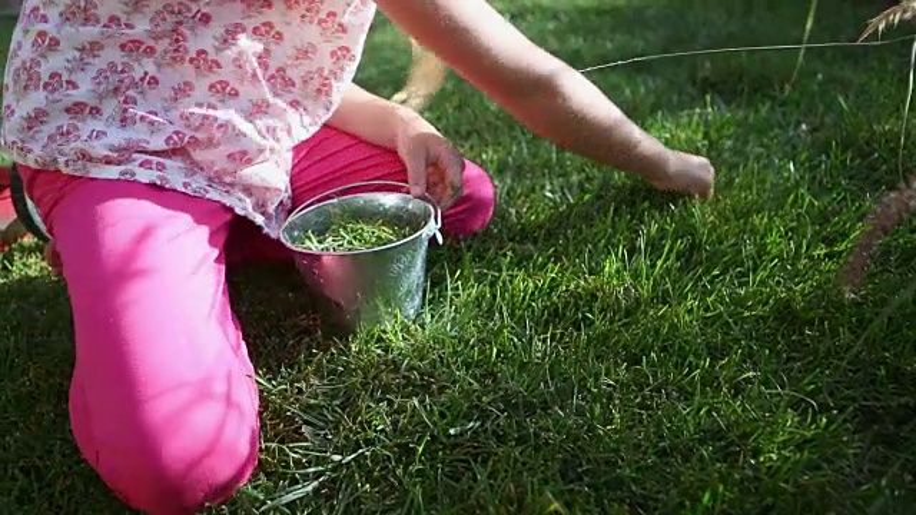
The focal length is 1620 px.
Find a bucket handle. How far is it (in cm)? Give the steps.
Position in the image: (378, 183)
Edge pixels: (294, 209), (441, 211)
Size in pixels = √((441 - 294)² + (211 - 209)²) = 147 px
Real size ≈ 13.9 cm
Depth = focal length × real size / size in pixels = 1620 × 13.9 / 147 = 153.2 cm
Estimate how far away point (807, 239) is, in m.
1.597
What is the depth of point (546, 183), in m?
1.815
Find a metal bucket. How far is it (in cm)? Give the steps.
Position in the image: (367, 268)
Edge pixels: (288, 219), (425, 282)
Size in pixels = √((425 - 288)² + (282 - 219)²) = 151 px
Real size ≈ 14.0 cm
Depth = focal length × real size / size in pixels = 1620 × 14.0 / 151 = 150.2 cm
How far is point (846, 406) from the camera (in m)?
1.384
